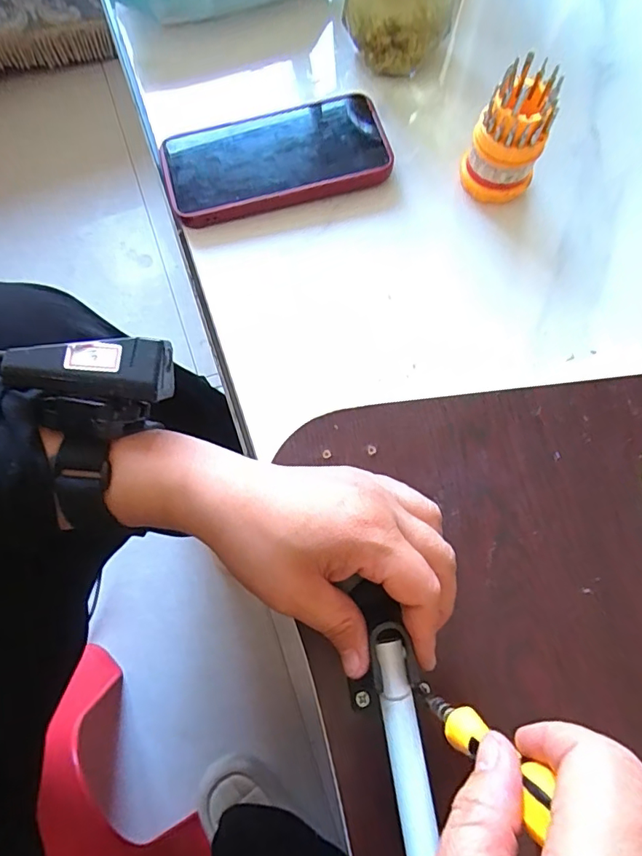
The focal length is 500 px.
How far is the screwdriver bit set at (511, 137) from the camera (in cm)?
33.5
